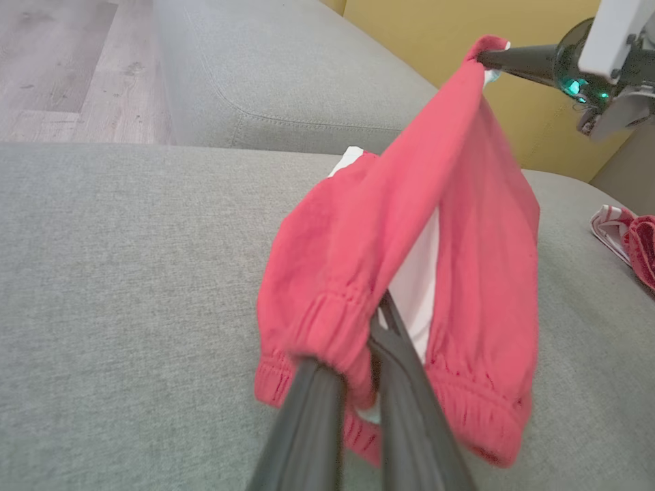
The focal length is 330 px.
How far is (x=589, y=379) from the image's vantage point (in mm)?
201

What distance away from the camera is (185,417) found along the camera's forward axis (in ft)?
0.46

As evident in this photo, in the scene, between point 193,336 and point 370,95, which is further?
point 370,95

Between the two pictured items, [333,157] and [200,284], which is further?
[333,157]

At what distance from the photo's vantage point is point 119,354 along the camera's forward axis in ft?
0.50

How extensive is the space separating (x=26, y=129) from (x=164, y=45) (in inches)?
15.60

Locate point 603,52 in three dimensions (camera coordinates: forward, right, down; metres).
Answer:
(0.169, 0.151, -0.107)

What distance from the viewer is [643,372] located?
0.722ft

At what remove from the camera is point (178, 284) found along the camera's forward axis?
7.31 inches

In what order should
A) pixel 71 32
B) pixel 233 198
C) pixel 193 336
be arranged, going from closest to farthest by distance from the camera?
pixel 193 336, pixel 233 198, pixel 71 32

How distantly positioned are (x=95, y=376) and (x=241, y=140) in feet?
1.30

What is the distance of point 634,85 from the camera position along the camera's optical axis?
175 mm

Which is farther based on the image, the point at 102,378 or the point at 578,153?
the point at 578,153

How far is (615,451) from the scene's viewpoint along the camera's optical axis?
0.17 metres

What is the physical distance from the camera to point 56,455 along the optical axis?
0.12 metres

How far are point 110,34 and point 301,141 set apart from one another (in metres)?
1.42

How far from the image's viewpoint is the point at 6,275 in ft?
0.56

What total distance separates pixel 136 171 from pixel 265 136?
9.84 inches

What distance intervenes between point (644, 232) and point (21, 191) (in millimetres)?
526

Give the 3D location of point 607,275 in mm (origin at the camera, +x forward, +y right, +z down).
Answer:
(302, 278, 29)

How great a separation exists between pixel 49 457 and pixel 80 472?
0.043ft

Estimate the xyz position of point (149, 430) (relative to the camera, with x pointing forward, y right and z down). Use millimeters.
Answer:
(133, -71, 74)

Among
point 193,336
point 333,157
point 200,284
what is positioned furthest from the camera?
point 333,157
